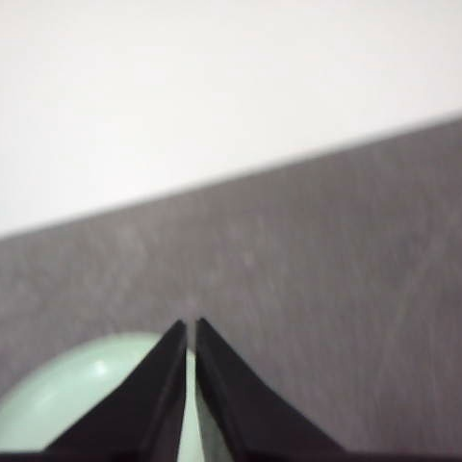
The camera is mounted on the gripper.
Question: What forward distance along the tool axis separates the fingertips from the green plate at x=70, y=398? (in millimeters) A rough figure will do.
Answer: About 193 mm along the axis.

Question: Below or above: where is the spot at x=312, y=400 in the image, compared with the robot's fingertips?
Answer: In the image, the spot at x=312, y=400 is below the robot's fingertips.

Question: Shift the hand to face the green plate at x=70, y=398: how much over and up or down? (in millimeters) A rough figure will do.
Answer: It needs 102 mm left and 200 mm down.

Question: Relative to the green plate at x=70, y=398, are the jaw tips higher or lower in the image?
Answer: In the image, the jaw tips appear higher than the green plate at x=70, y=398.

